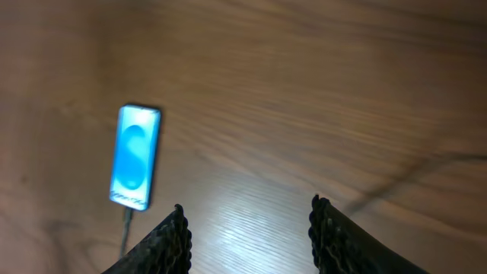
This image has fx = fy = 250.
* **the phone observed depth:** 0.38 metres
